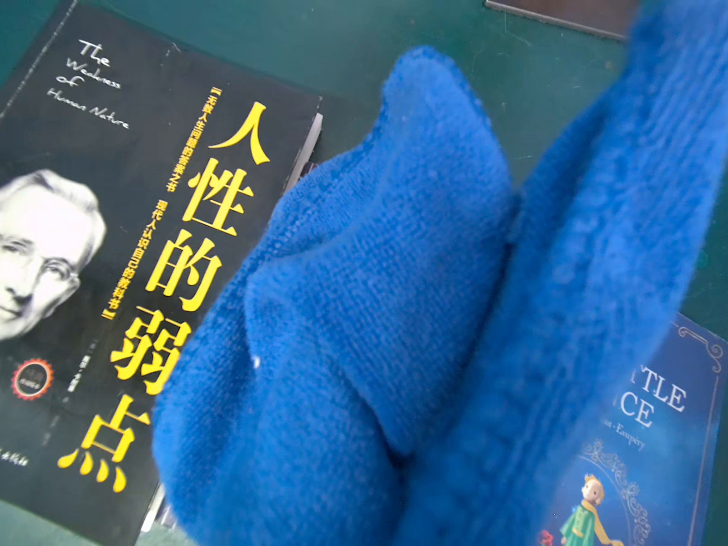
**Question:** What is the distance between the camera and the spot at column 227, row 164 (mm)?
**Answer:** The depth is 160 millimeters.

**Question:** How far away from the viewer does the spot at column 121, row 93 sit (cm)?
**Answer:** It's 16.1 centimeters away.

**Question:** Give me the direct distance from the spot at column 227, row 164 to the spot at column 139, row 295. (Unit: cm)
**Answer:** They're about 7.3 centimeters apart.

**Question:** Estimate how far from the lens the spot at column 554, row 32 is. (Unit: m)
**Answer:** Estimated at 0.238 meters.

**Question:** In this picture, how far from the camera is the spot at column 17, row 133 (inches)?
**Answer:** Estimated at 6.0 inches.

